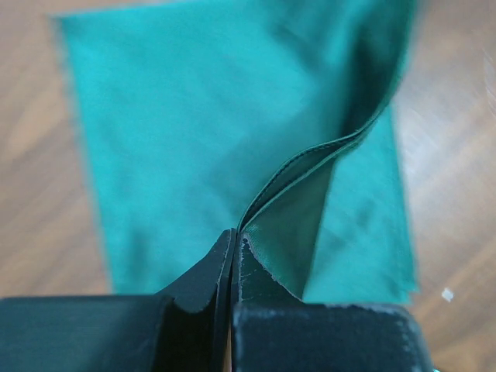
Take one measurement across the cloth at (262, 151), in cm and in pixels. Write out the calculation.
Actual span ≈ 23.1 cm
Opposite edges: (86, 152), (396, 151)
Apparent span = √((396 − 86)² + (152 − 151)²) = 310 px
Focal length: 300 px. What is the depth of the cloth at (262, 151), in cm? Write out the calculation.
Depth = focal length × actual span / apparent span = 300 × 23.1 / 310 = 22.4 cm
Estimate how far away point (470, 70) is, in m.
0.214
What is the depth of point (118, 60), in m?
0.216
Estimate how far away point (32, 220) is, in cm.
23.7
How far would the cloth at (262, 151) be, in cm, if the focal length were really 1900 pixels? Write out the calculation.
Depth = focal length × actual span / apparent span = 1900 × 23.1 / 310 = 141.6 cm
